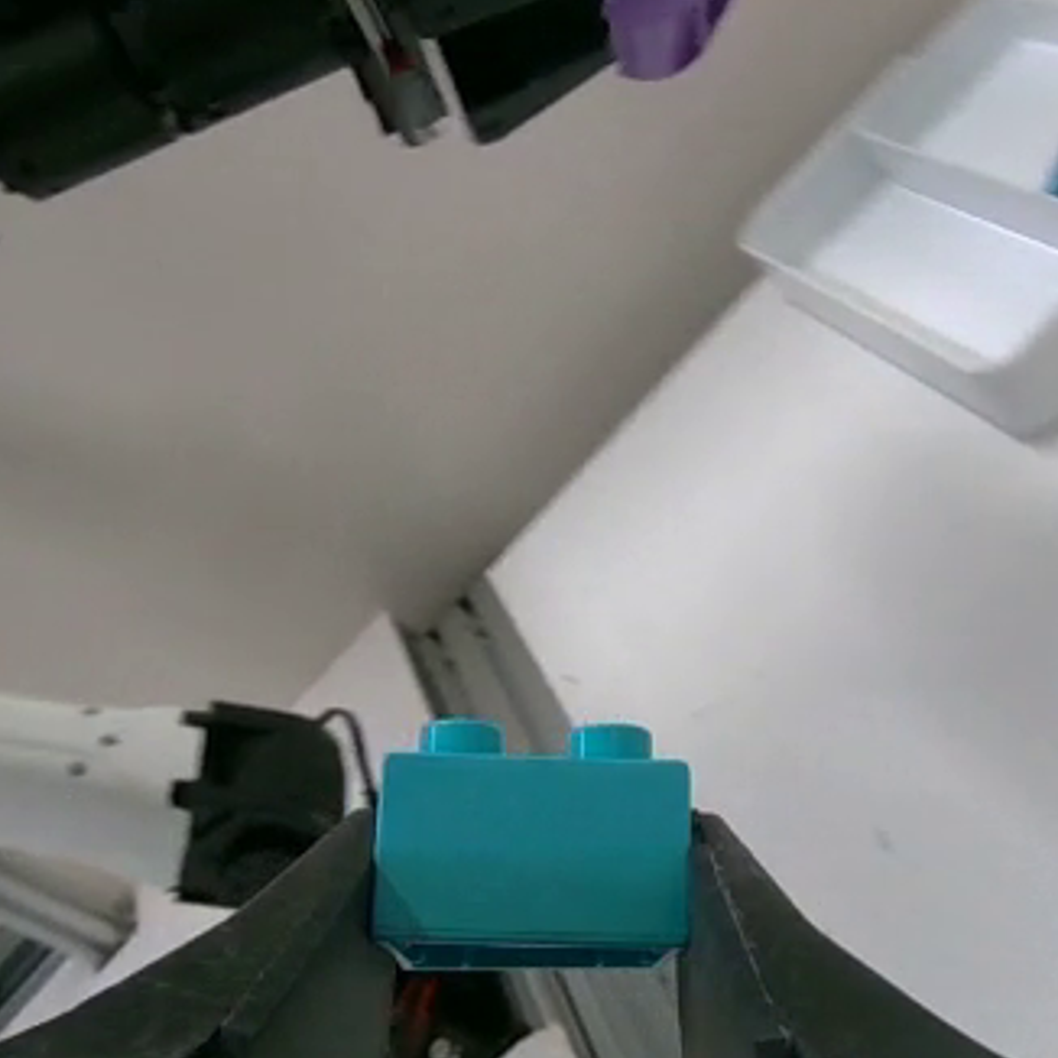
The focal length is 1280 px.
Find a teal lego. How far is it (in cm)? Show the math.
Pixel: (517, 864)
Opposite edges: (374, 845), (686, 845)
Size in pixels = 686 − 374 = 312 px
Actual size ≈ 3.1 cm
Distance = focal length × actual size / size in pixels = 1280 × 3.1 / 312 = 12.7 cm
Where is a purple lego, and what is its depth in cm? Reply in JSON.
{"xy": [663, 14], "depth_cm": 33.0}
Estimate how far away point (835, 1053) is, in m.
0.079
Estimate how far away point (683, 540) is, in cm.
66.4
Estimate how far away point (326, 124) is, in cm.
71.3
